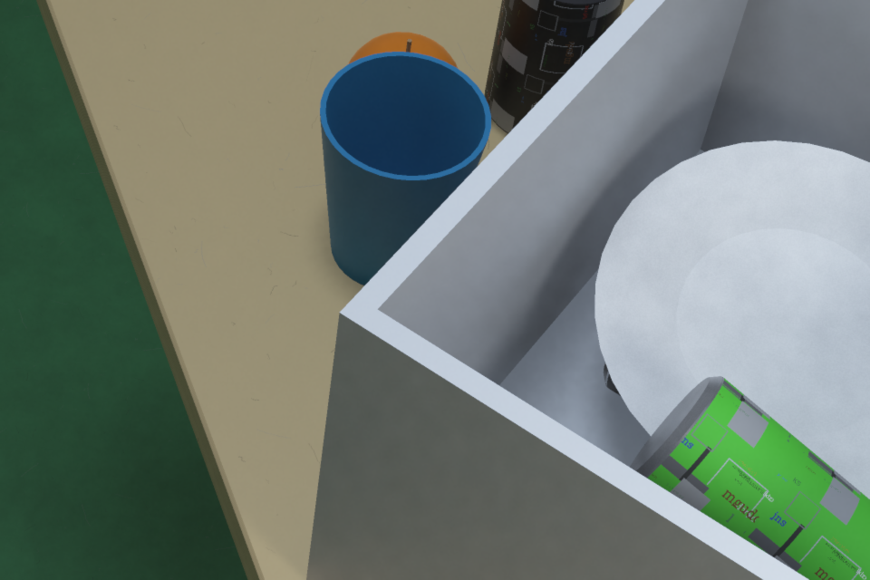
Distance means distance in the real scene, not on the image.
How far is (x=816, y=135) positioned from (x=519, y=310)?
0.219 metres

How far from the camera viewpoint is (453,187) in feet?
3.491

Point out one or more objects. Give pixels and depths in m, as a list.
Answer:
- cup (397, 137): 1.134 m

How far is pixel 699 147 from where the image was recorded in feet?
3.985

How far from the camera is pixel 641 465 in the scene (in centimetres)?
93.3

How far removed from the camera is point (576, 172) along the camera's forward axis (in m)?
1.008

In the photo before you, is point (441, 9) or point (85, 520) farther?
point (85, 520)

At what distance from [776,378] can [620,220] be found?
10.9 centimetres

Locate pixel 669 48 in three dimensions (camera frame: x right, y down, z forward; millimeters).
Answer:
(116, -119, 1034)

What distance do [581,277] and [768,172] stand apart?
0.124 meters

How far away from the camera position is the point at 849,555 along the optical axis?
3.008 ft

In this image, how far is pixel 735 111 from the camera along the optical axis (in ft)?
3.883

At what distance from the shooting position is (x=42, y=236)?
2.317 metres

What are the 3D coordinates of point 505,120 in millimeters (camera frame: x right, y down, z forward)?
(40, -98, 1204)

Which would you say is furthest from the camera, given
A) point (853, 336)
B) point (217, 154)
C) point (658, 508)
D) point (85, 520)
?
point (85, 520)

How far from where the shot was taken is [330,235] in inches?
44.72

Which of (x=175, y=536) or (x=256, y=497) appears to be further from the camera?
(x=175, y=536)

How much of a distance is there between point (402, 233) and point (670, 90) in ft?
0.513
